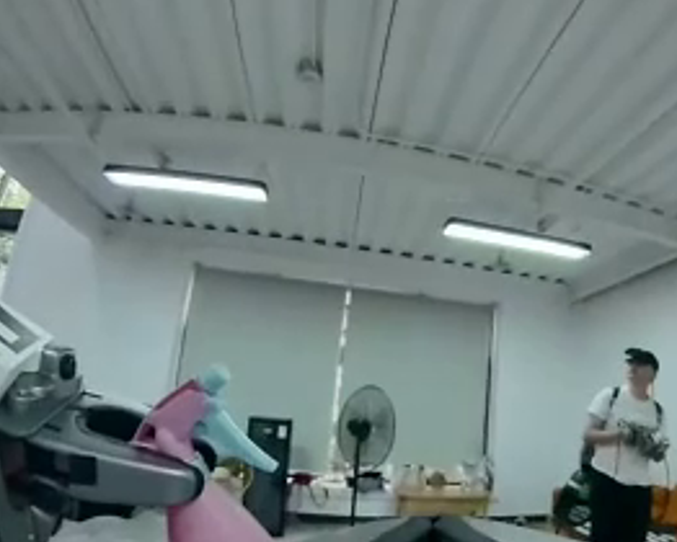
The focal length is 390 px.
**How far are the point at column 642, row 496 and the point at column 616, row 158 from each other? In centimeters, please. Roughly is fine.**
204 cm.

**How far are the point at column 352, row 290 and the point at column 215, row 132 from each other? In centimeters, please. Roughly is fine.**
222 cm.

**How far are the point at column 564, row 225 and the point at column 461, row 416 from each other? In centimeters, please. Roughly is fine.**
224 cm.

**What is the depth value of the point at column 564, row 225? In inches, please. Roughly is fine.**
115 in.

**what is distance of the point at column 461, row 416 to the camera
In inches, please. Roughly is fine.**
149 in.

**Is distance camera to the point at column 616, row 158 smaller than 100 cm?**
No.

